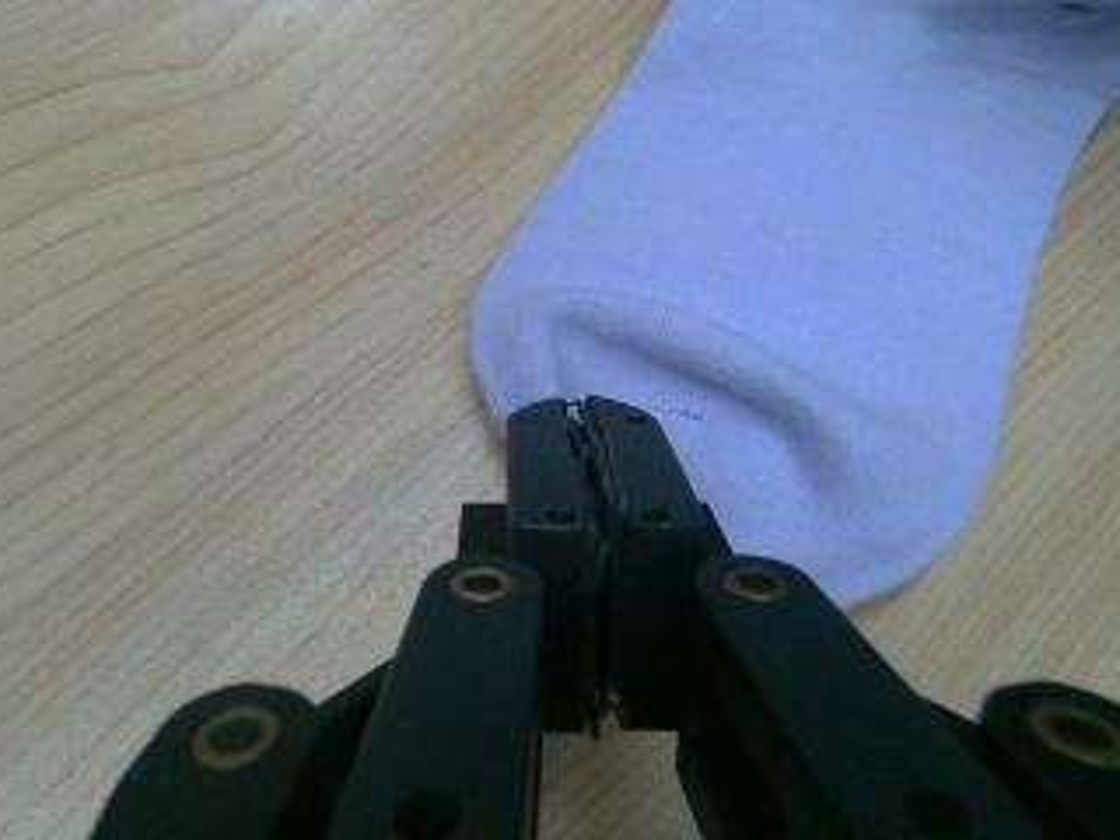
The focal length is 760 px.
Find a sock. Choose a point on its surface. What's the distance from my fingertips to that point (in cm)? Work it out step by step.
Where the fingertips would meet: pixel (562, 470), depth ≈ 11.4 cm
Sock: pixel (761, 278), depth ≈ 12.8 cm
Forward = object depth − fingertip depth = 12.8 − 11.4 = 1.4 cm
Right of the fingertips ≈ 3.5 cm
Down from the fingertips ≈ -3.1 cm
Total distance = √(forward² + right² + down²) = √(1.4² + 3.5² + (-3.1)²) = 4.9 cm
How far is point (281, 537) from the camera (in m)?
0.110
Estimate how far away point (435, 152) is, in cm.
14.0
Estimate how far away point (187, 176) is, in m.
0.136
